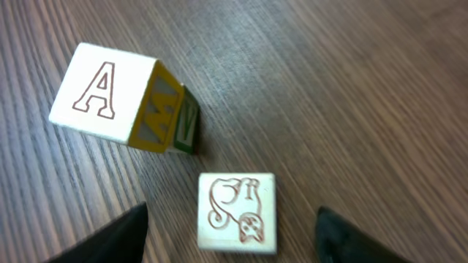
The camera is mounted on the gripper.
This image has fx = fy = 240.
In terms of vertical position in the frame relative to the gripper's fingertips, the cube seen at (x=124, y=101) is further up.
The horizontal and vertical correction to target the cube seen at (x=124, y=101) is 3.3 cm left and 4.8 cm up.
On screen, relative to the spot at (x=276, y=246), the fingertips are higher.
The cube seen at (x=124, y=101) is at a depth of 7.4 cm.
